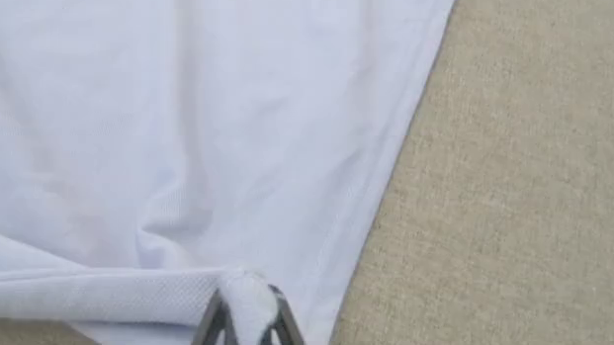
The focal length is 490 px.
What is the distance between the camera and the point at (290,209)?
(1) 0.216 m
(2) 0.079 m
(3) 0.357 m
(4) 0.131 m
(1)
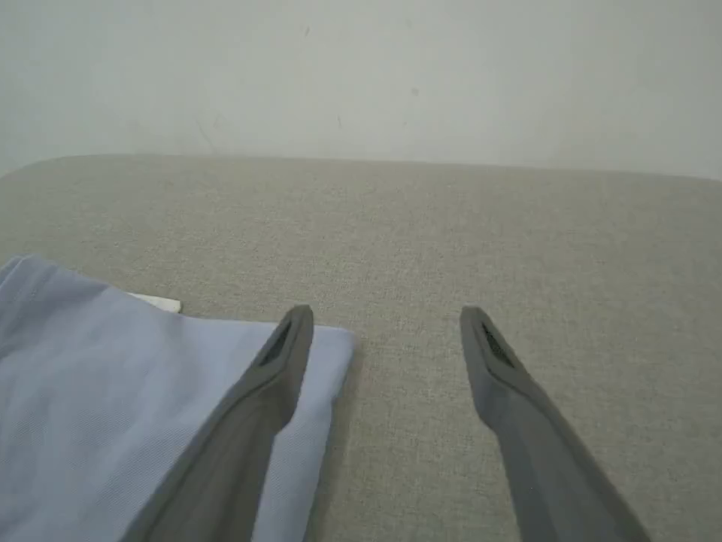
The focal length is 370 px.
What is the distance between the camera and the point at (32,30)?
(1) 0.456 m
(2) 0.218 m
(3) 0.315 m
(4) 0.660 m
(4)
